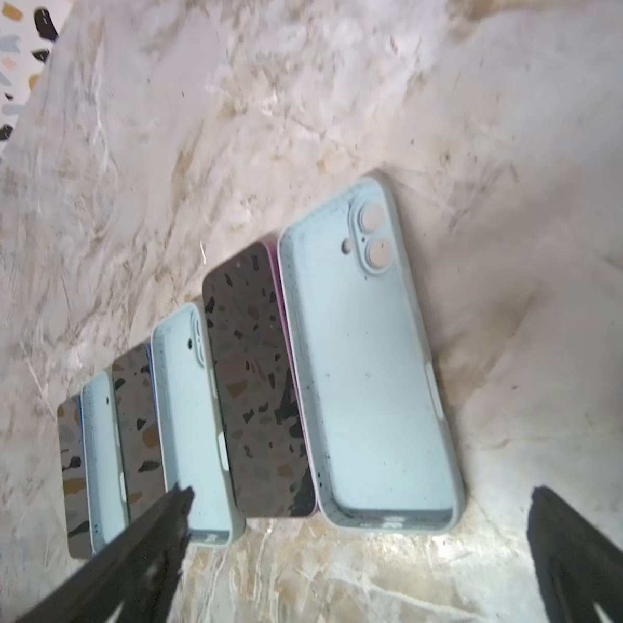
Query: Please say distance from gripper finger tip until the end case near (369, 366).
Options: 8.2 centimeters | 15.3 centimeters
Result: 8.2 centimeters
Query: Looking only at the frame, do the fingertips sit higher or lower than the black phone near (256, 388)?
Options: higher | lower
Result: lower
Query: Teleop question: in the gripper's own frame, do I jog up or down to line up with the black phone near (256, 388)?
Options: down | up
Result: down
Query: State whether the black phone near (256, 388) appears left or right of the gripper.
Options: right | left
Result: left
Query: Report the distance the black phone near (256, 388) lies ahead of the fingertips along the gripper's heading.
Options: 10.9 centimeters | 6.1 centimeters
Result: 10.9 centimeters
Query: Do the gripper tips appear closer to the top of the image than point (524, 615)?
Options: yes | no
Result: yes
